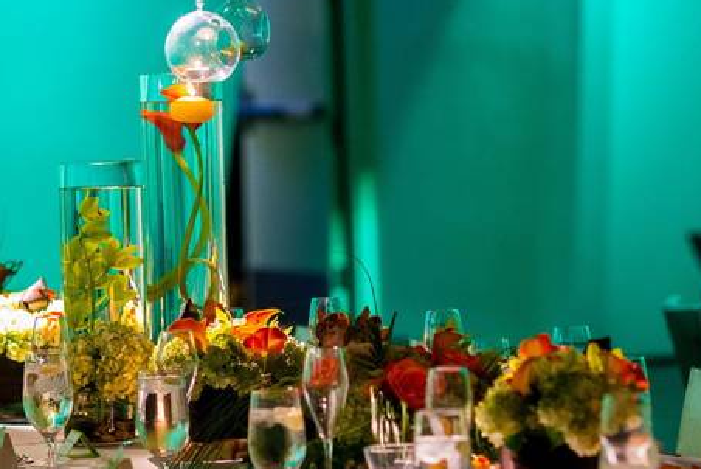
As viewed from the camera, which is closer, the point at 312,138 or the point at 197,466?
the point at 197,466

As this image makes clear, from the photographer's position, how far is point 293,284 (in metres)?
17.0

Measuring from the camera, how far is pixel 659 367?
41.8 ft

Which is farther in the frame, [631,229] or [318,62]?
[318,62]

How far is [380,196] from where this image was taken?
13.0m

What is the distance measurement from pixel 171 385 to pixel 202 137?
1274 mm

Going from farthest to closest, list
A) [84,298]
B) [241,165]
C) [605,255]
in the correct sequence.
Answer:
[241,165] > [605,255] > [84,298]

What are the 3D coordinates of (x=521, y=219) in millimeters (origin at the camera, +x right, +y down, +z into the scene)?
(1024, -88, 11990)

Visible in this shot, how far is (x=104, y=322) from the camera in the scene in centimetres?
416

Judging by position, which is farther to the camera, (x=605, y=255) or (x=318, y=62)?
(x=318, y=62)

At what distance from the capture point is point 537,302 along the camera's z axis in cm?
1190

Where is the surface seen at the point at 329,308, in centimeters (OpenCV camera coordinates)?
(-4, 15, 395)

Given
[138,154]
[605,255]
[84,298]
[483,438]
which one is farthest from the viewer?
[605,255]

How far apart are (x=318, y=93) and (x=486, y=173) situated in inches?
200

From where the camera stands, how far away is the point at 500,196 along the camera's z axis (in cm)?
1205

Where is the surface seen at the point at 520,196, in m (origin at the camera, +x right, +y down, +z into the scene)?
(1.01, -0.23, 11.93)

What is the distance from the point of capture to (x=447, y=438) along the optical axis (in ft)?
8.97

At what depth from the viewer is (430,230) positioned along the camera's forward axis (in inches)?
495

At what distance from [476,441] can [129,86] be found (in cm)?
597

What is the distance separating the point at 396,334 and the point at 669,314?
7.11 m

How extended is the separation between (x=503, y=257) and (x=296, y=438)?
9.22m

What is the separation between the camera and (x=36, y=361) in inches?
141

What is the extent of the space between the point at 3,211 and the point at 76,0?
3.48 feet
